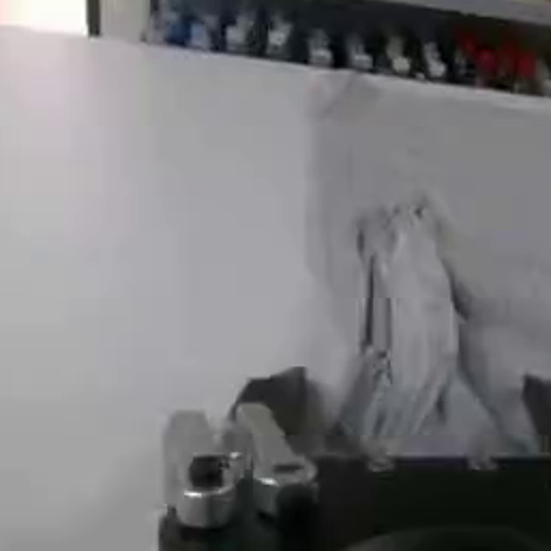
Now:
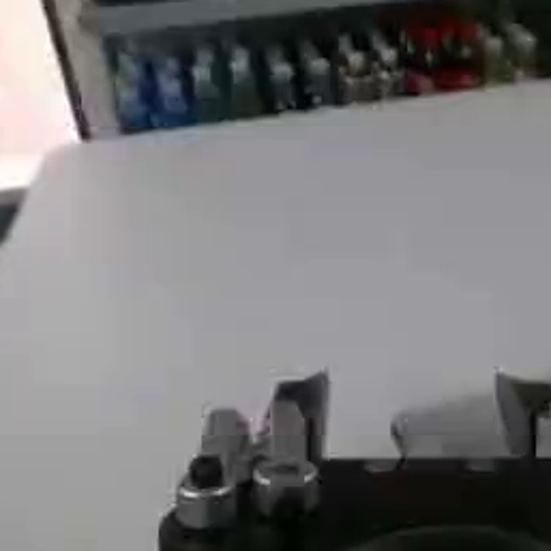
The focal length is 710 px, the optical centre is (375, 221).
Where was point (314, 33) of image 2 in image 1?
[365, 30]
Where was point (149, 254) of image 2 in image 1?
[5, 153]
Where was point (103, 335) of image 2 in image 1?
out of view
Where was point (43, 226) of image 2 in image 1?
out of view
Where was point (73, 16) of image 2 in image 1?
out of view
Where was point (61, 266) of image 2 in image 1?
out of view
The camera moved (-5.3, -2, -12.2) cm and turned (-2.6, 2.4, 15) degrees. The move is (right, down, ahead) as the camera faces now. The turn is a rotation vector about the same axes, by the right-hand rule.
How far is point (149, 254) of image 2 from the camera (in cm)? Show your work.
Match in image 1: (5, 153)
Lens distortion: small
Corrected for the turn = (5, 153) rotated by (2.6, -2.4, -15) degrees = (-44, 224)
Disparity in x = -44 - 149 = -193 px
Pixels from centre = -44 - 375 = -419 px
Depth = (focal length * move right - pixels from centre * move ahead) / disparity = (710 * (-5.3) - (-419) * (-12.2)) / (-193) = (-3763 - 5111.8) / (-193) = -8874.8 / (-193) = 46.0 cm
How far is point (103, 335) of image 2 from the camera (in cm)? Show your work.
Match in image 1: out of view, so can't triangulate
Estimated depth ~ 39.1 cm
